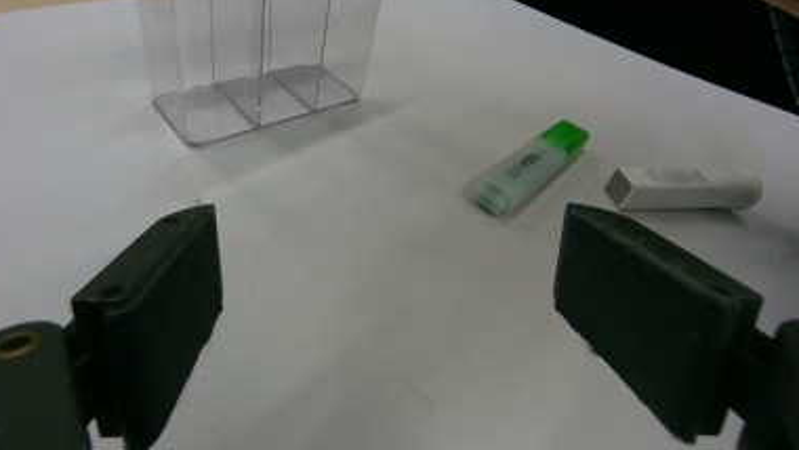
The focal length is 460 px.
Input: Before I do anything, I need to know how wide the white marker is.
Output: 0.9 inches
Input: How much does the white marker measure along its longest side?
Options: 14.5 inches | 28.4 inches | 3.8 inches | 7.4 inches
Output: 3.8 inches
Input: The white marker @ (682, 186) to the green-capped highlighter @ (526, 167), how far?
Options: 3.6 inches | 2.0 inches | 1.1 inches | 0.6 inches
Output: 3.6 inches
